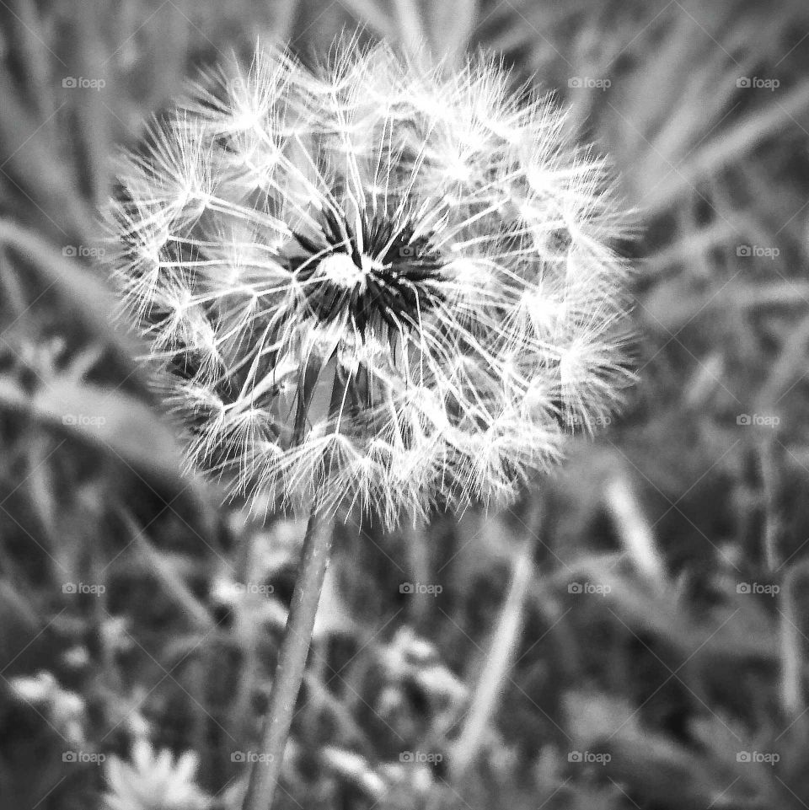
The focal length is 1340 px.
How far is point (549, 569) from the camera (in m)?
0.14
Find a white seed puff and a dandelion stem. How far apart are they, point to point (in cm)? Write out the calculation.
White seed puff: at (373, 279), depth ≈ 11.5 cm
Dandelion stem: at (290, 663), depth ≈ 11.5 cm
Difference in the image plane ≈ 3.4 cm
Depth difference = 11.5 − 11.5 = 0.0 cm
Total distance = √(difference in the image plane² + depth difference²) = √(3.4² + 0.0²) = 3.4 cm
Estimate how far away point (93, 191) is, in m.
0.14
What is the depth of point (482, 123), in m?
0.12
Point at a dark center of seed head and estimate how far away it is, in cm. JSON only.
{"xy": [370, 273], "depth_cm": 11.5}
